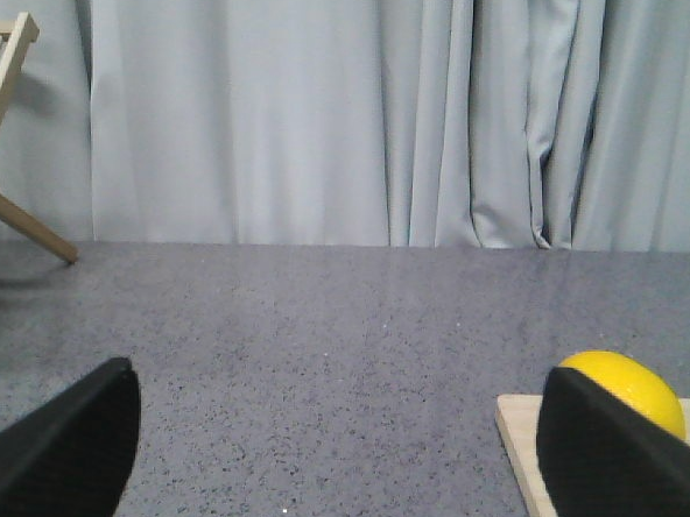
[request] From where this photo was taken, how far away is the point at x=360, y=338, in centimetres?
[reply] 53.4 cm
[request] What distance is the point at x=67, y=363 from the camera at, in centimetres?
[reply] 49.0 cm
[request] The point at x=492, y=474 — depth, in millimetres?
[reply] 384 mm
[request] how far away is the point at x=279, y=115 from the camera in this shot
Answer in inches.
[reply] 26.6 in
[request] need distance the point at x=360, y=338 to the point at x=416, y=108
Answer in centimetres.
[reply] 29.4 cm
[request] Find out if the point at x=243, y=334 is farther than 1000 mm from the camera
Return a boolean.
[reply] false
